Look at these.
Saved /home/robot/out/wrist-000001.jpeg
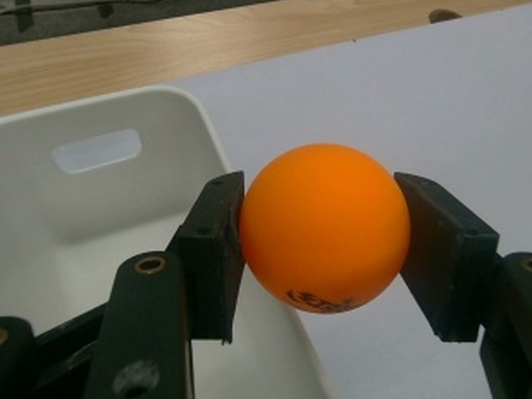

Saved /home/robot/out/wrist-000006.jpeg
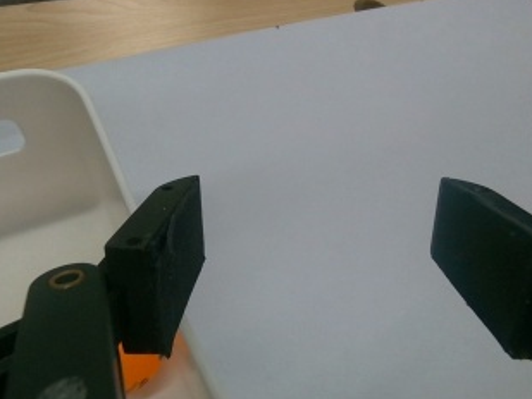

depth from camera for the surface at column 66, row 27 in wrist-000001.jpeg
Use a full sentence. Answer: Measured from the camera, the surface at column 66, row 27 in wrist-000001.jpeg is 133.6 centimetres away.
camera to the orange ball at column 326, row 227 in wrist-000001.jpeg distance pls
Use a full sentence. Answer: The orange ball at column 326, row 227 in wrist-000001.jpeg appears at a camera distance of 7.3 centimetres.
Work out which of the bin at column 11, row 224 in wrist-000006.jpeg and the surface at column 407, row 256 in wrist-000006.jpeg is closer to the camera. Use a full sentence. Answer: Of the surface at column 407, row 256 in wrist-000006.jpeg and the bin at column 11, row 224 in wrist-000006.jpeg, the one nearer the lens is the bin at column 11, row 224 in wrist-000006.jpeg.
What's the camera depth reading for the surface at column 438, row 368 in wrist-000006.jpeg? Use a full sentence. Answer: Measured from the camera, the surface at column 438, row 368 in wrist-000006.jpeg is 22.5 centimetres away.
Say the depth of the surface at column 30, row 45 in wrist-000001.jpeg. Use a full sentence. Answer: The z-distance from the camera to the surface at column 30, row 45 in wrist-000001.jpeg is 33.8 centimetres.
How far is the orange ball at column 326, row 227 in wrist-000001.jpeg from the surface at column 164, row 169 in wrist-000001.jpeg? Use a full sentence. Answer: Measured in 3D, the distance from the orange ball at column 326, row 227 in wrist-000001.jpeg to the surface at column 164, row 169 in wrist-000001.jpeg is 16.1 centimetres.
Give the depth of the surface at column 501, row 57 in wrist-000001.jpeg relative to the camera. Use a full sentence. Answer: From where the picture was taken, the surface at column 501, row 57 in wrist-000001.jpeg is about 36.5 centimetres away.
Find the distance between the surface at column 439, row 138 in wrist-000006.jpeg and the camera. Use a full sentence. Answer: Looking through the camera, the surface at column 439, row 138 in wrist-000006.jpeg is about 32.1 centimetres away.
